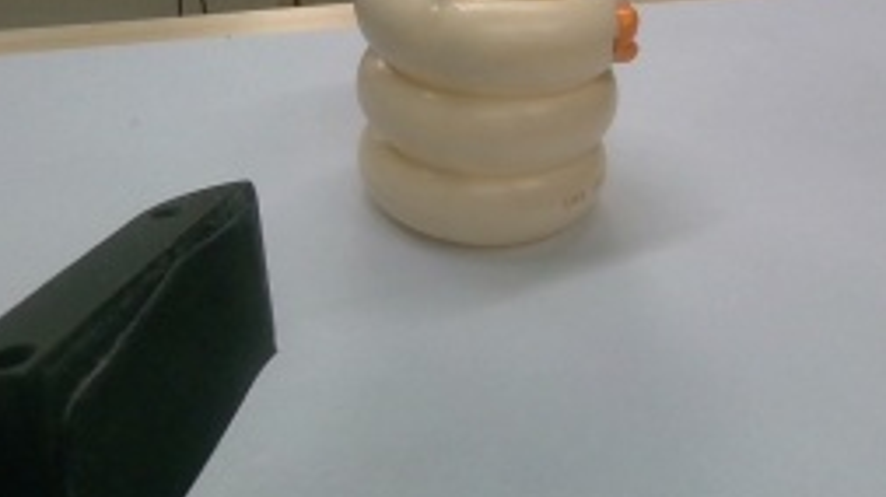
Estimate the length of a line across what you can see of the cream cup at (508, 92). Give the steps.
True size ≈ 9.5 cm
Edges: (358, 92), (614, 92)
Size in pixels = 614 − 358 = 256 px
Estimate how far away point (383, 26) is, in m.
0.26
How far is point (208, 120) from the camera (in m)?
0.35
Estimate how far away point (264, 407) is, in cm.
21.9
